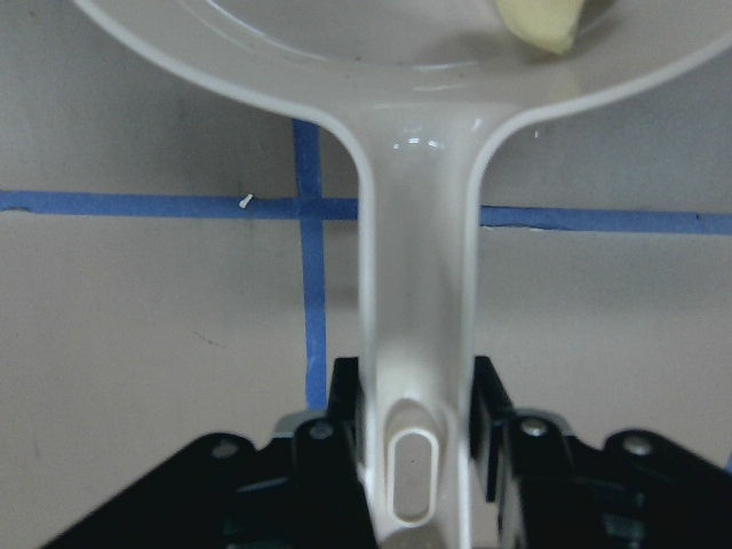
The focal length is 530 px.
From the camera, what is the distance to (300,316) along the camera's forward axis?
0.816 ft

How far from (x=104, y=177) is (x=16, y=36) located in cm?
6.1

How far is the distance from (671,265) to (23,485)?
0.349 metres

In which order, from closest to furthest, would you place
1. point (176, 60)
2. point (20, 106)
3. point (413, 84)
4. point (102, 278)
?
point (176, 60) < point (413, 84) < point (20, 106) < point (102, 278)

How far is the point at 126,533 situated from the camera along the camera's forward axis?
82 millimetres

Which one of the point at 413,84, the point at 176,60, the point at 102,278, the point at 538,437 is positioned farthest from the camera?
the point at 102,278

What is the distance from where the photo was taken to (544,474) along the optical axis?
93 mm

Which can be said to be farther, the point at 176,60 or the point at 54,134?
the point at 54,134

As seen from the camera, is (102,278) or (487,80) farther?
(102,278)

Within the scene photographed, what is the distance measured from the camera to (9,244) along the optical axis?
236mm

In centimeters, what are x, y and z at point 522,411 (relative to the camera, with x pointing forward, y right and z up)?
(11.6, 3.3, -3.0)

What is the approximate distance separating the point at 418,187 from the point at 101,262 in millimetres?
161

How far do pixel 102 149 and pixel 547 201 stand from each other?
190 mm

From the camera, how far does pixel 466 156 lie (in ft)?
0.496

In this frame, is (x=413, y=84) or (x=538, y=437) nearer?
(x=538, y=437)

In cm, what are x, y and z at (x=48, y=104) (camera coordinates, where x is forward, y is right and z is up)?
(21.5, -13.1, 6.9)

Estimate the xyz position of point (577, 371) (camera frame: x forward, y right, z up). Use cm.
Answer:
(25.9, 10.1, -4.8)

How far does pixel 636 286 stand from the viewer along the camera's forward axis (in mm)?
243

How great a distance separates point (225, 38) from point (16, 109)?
0.109m

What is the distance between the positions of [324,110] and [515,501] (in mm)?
106

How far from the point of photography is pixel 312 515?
3.24 inches

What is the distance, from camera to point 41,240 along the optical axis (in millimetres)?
235

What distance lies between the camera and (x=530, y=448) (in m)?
0.100
